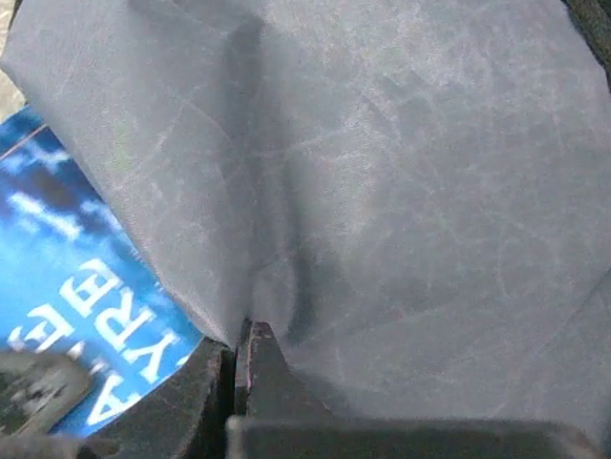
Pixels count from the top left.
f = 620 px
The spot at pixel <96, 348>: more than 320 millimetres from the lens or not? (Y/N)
N
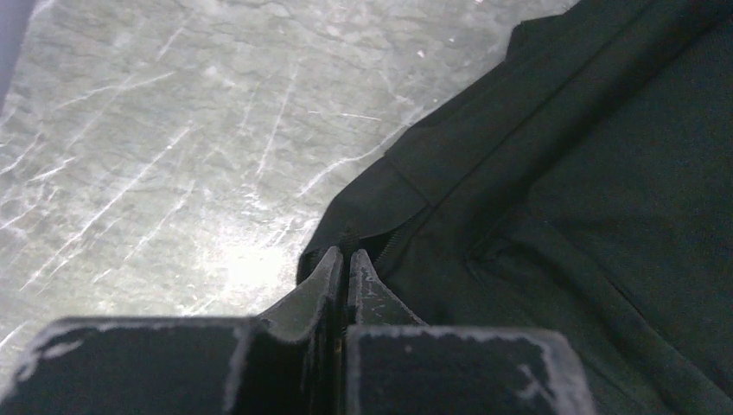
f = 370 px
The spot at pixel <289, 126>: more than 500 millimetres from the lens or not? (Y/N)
N
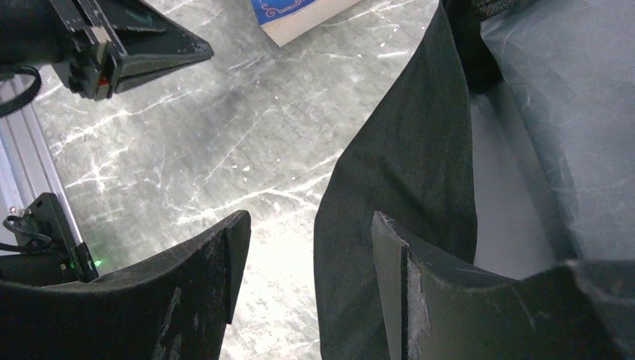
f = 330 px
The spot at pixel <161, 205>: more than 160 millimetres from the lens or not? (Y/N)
Y
